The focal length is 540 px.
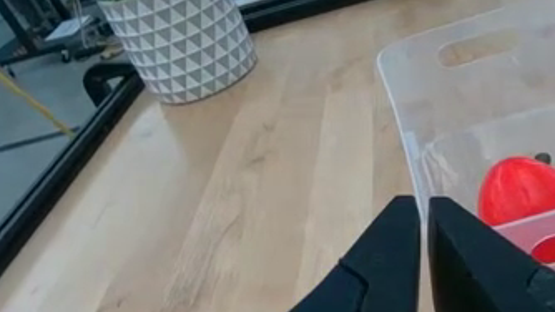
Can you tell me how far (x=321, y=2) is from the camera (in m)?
0.676

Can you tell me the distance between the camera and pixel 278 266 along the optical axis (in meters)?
0.339

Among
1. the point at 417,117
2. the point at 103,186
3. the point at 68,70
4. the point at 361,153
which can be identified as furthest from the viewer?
the point at 68,70

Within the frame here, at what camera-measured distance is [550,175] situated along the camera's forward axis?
0.734 ft

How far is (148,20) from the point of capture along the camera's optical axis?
546mm

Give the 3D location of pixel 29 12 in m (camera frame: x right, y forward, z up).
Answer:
(-1.626, 3.888, 0.967)

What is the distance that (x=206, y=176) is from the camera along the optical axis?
0.459 meters

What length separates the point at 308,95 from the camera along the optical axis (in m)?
0.510

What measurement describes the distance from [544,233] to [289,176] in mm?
244

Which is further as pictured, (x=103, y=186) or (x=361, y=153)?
(x=103, y=186)

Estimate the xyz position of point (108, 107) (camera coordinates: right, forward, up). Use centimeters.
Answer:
(-18.0, 62.8, 5.5)

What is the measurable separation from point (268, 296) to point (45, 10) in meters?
4.047

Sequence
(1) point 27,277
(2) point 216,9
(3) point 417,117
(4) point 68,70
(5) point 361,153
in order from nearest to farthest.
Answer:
(3) point 417,117 < (5) point 361,153 < (1) point 27,277 < (2) point 216,9 < (4) point 68,70

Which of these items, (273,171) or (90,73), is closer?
(273,171)

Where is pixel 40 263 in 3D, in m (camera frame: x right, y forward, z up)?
(-0.175, 0.449, -0.080)

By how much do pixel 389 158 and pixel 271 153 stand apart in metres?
0.109

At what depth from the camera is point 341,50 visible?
1.855 ft

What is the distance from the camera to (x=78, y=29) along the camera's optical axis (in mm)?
3782

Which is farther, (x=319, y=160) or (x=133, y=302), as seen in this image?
(x=319, y=160)

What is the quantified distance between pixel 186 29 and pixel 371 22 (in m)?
0.202

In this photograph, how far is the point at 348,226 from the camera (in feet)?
1.118

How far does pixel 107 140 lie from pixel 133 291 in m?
0.257

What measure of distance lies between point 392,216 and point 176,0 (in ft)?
1.599
